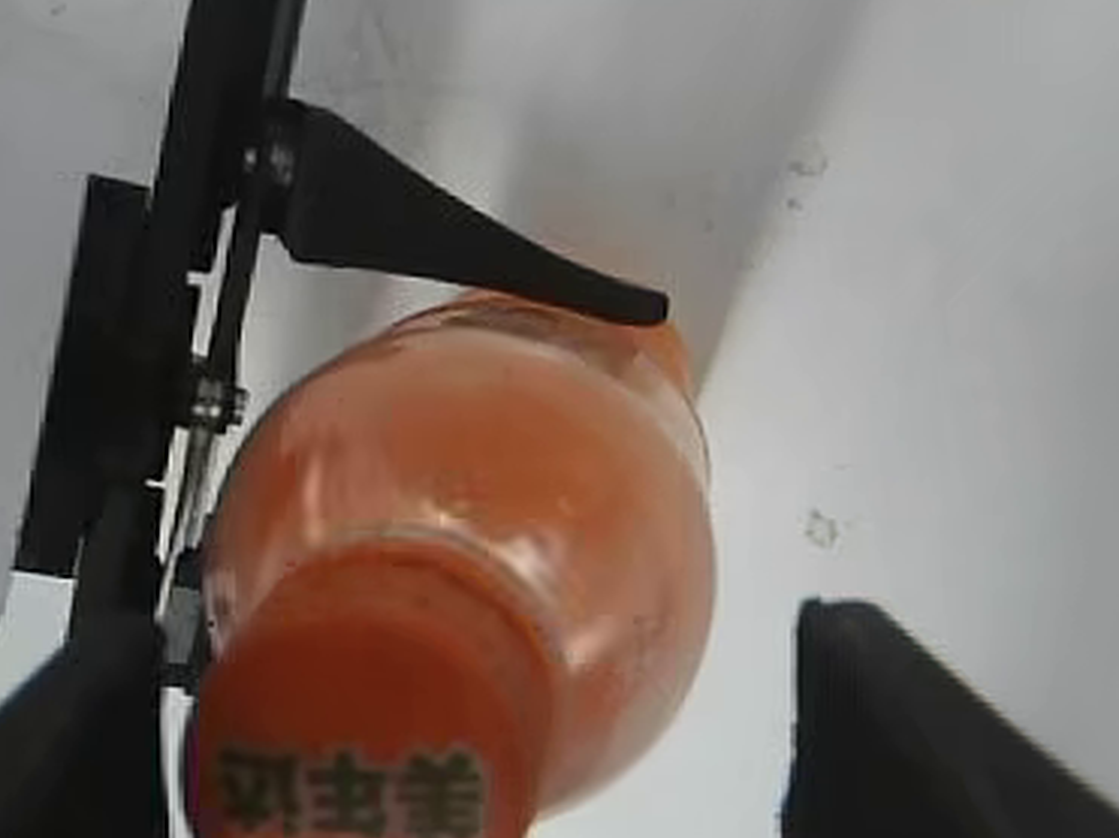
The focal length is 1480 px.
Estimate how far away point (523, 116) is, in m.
0.34
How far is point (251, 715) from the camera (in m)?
0.12
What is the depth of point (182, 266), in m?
0.23
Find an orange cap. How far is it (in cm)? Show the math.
Position in the image: (372, 718)
Endpoints: (198, 712), (539, 771)
Apparent size = sqrt((539 - 198)**2 + (771 - 712)**2) = 346 px
Actual size ~ 2.8 cm
Distance from the camera = focal length * actual size / apparent size = 1480 * 2.8 / 346 = 12.0 cm
